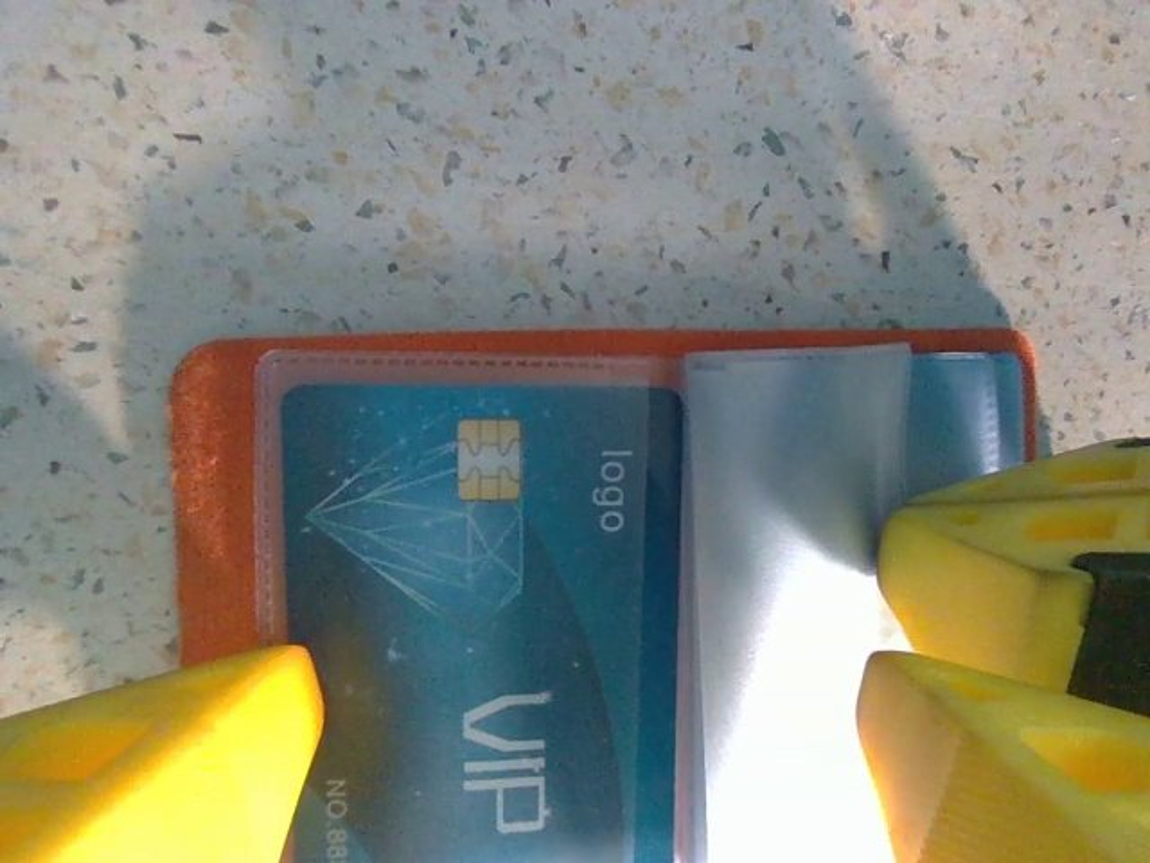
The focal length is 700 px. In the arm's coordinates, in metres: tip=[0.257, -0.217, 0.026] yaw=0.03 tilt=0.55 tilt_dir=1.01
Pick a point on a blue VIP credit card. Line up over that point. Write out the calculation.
Blue VIP credit card: pixel (468, 594)
Spot straight below the gripper: (561, 661)
Gap right in the image: about -0.014 m
Gap up in the image: about 0.010 m
Image right, in the arm's axes = (cos(yaw), sin(yaw)) = (cos(0.03), sin(0.03)) = (1.000, 0.030)
Image up, in the arm's axes = (-sin(yaw), cos(yaw)) = (-0.030, 1.000)
Move = gap right * image right + gap up * image up = -0.014 * (1.000, 0.030) + 0.010 * (-0.030, 1.000) = (-0.014, 0.010) m
Target = tip + move = (0.257, -0.217) + (-0.014, 0.010) = (0.243, -0.207) m
Length of the move = sqrt((-0.014)^2 + 0.010^2) = 0.017 m
Lined up to begin with (within 0.02 m)? 0.017 < 0.02, so yes
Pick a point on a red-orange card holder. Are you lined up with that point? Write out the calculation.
Red-orange card holder: pixel (216, 502)
Spot straight below the gripper: (561, 661)
Gap right in the image: about -0.046 m
Gap up in the image: about 0.024 m
Image right, in the arm's axes = (cos(yaw), sin(yaw)) = (cos(0.03), sin(0.03)) = (1.000, 0.030)
Image up, in the arm's axes = (-sin(yaw), cos(yaw)) = (-0.030, 1.000)
Move = gap right * image right + gap up * image up = -0.046 * (1.000, 0.030) + 0.024 * (-0.030, 1.000) = (-0.047, 0.023) m
Target = tip + move = (0.257, -0.217) + (-0.047, 0.023) = (0.210, -0.194) m
Length of the move = sqrt((-0.047)^2 + 0.023^2) = 0.052 m
Lined up (within 0.02 m)? 0.052 >= 0.02, so no
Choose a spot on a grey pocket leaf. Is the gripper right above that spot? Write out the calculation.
Grey pocket leaf: pixel (793, 540)
Spot straight below the gripper: (561, 661)
Gap right in the image: about 0.038 m
Gap up in the image: about 0.016 m
Image right, in the arm's axes = (cos(yaw), sin(yaw)) = (cos(0.03), sin(0.03)) = (1.000, 0.030)
Image up, in the arm's axes = (-sin(yaw), cos(yaw)) = (-0.030, 1.000)
Move = gap right * image right + gap up * image up = 0.038 * (1.000, 0.030) + 0.016 * (-0.030, 1.000) = (0.038, 0.017) m
Target = tip + move = (0.257, -0.217) + (0.038, 0.017) = (0.295, -0.200) m
Length of the move = sqrt(0.038^2 + 0.017^2) = 0.042 m
Lined up (within 0.02 m)? 0.042 >= 0.02, so no
